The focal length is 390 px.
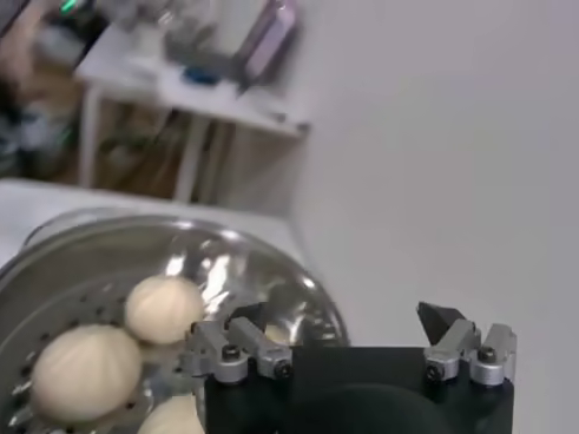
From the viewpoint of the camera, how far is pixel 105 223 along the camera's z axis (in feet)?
1.356

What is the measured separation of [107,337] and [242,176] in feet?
3.804

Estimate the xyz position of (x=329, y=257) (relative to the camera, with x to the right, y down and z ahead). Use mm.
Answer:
(85, 84, 795)

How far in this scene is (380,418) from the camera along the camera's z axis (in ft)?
0.393

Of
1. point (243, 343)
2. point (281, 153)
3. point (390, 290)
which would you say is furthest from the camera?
point (281, 153)

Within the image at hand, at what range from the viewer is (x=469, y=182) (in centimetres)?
48.0

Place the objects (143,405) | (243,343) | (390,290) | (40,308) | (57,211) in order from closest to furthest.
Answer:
(243,343), (143,405), (40,308), (390,290), (57,211)

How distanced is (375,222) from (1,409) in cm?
52.4

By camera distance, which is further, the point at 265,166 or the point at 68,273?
the point at 265,166

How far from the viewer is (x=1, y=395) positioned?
1.044 ft

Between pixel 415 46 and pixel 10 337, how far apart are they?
656 mm

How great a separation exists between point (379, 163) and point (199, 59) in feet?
2.272

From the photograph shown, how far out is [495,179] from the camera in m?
0.444

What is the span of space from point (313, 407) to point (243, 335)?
0.048m

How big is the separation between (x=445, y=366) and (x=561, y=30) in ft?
1.441

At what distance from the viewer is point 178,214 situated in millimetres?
862

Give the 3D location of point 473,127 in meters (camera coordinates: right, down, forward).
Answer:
(0.244, -0.118, 0.489)

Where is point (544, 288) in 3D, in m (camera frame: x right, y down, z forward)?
(0.261, 0.073, 0.370)

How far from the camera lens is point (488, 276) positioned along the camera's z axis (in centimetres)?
43.3

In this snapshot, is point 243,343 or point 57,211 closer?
point 243,343

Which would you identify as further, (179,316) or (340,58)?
(340,58)

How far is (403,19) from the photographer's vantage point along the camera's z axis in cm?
66.9

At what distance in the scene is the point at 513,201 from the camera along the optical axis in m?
0.417
